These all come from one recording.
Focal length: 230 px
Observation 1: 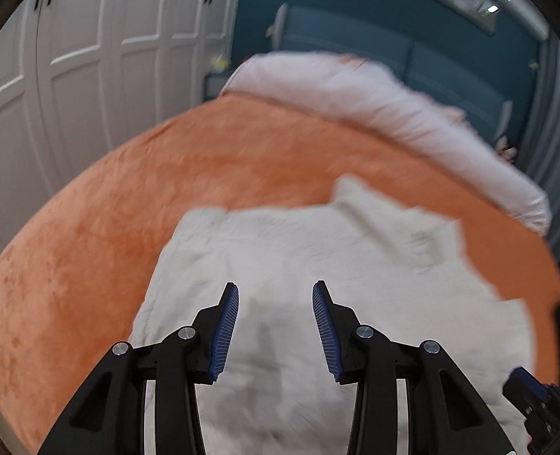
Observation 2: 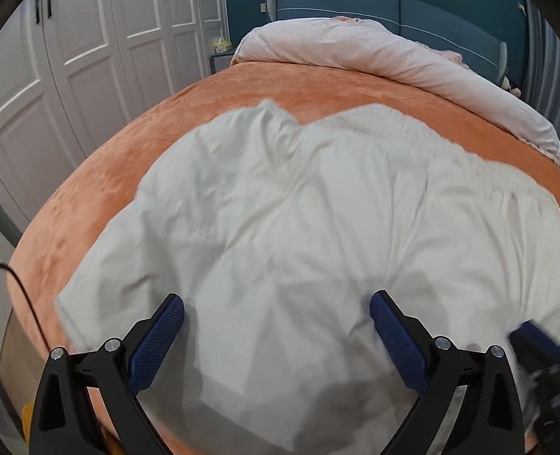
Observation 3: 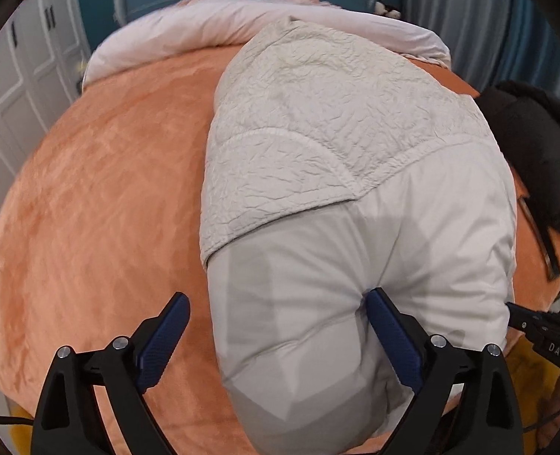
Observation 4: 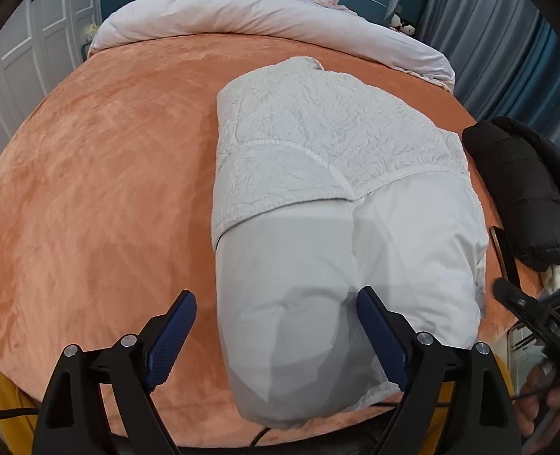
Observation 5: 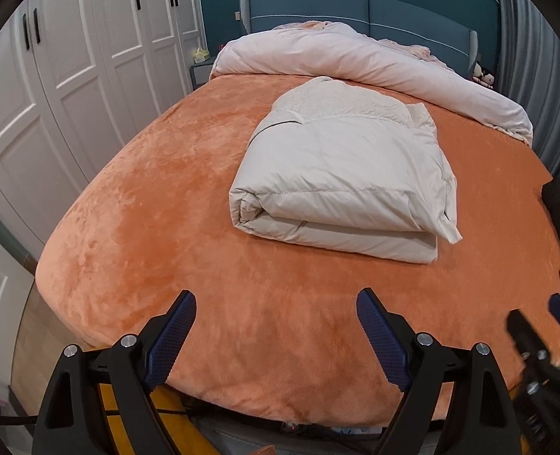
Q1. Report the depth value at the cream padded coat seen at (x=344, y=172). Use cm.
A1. It's about 21.7 cm away.

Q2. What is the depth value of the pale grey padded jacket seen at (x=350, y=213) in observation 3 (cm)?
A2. 11.1 cm, roughly.

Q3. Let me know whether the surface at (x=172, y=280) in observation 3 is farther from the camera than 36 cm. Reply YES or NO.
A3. NO

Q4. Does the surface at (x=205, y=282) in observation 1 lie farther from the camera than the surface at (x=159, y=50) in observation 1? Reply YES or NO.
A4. NO

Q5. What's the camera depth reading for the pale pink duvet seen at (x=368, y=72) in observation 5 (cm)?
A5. I'd estimate 75.7 cm.

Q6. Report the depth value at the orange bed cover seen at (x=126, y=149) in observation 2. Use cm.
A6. The depth is 32.6 cm.

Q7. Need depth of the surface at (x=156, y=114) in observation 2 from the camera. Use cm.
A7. That's 43.2 cm.

